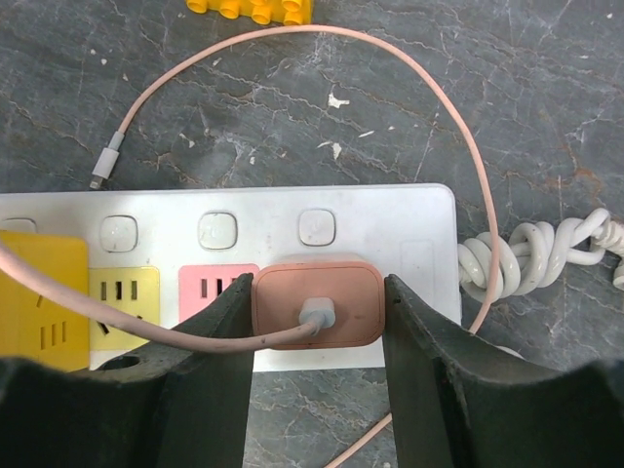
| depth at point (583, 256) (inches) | 7.5 |
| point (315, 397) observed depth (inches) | 8.1 |
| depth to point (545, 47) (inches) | 8.6 |
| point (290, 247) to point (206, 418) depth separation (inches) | 3.9 |
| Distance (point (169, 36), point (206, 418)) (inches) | 7.8 |
